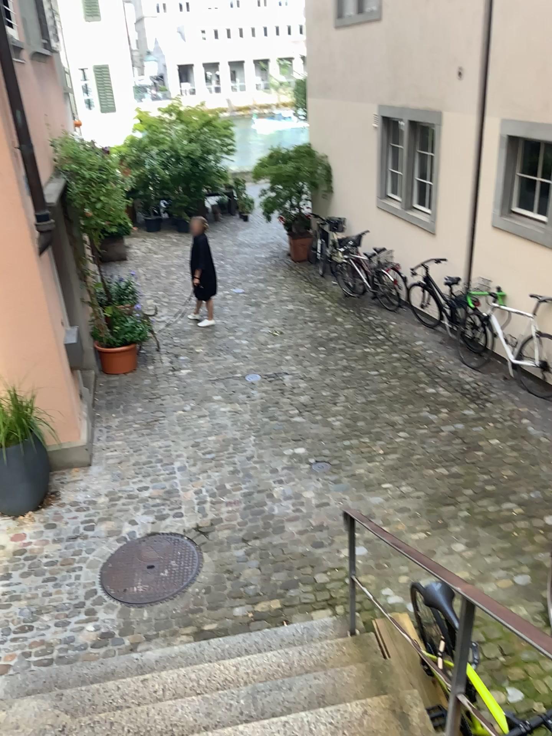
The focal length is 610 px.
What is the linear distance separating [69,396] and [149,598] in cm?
166

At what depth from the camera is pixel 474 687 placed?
193cm

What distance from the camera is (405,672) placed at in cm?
309

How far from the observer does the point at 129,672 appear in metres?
3.43

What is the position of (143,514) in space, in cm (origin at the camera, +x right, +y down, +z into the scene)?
(-104, 123, 486)

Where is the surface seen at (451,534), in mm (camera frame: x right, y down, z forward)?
(1254, 1241, 4340)

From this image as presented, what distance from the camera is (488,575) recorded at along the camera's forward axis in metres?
4.05

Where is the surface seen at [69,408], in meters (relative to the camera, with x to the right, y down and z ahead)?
(-1.61, 0.38, 4.79)

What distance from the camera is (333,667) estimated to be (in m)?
3.16

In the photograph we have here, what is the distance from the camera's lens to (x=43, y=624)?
3885mm

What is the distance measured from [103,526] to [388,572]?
86.8 inches

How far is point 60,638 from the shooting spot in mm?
3756

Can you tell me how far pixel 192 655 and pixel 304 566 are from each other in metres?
1.04

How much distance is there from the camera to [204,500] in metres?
4.93

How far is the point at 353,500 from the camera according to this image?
4.72 metres

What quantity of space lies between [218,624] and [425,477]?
2067 mm
